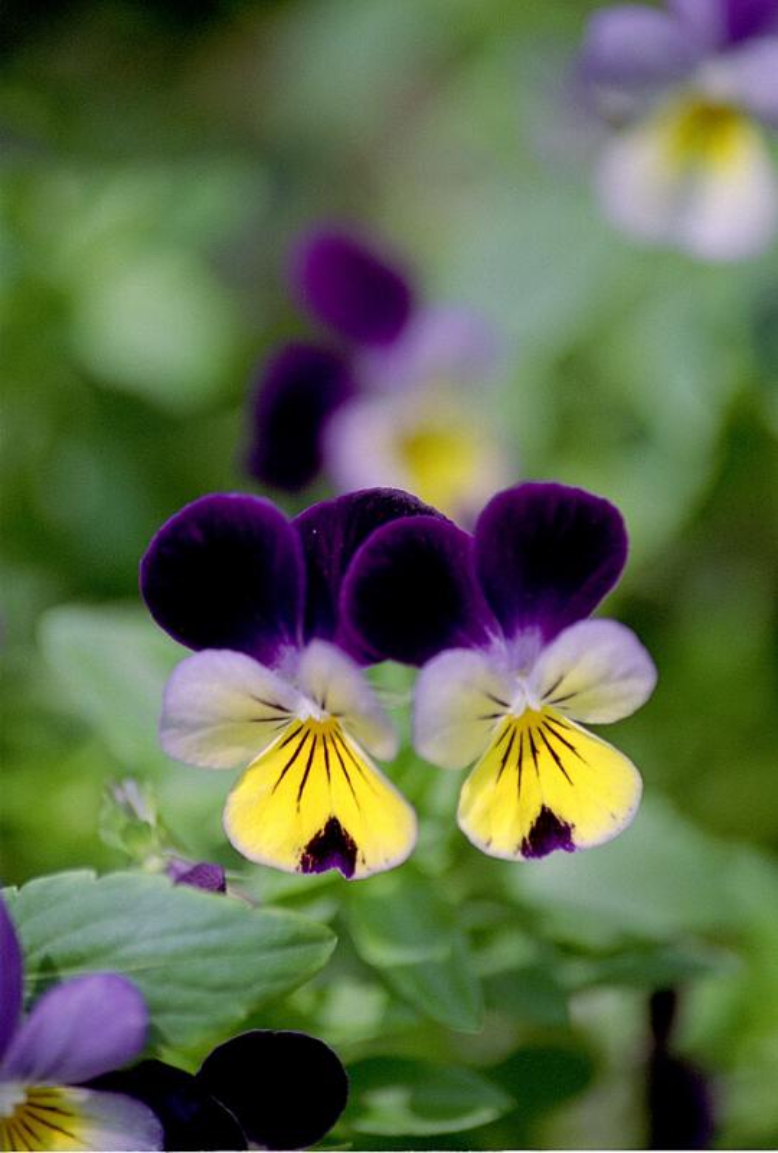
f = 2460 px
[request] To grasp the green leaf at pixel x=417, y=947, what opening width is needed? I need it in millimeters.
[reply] 8
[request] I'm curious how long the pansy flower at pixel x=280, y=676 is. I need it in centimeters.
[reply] 3.0
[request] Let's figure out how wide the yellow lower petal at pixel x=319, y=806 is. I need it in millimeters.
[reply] 14
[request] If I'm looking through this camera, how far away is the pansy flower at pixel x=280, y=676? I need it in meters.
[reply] 0.194
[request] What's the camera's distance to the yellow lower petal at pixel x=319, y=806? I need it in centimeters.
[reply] 19.0
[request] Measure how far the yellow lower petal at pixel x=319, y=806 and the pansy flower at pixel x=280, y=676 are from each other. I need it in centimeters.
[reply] 1.1
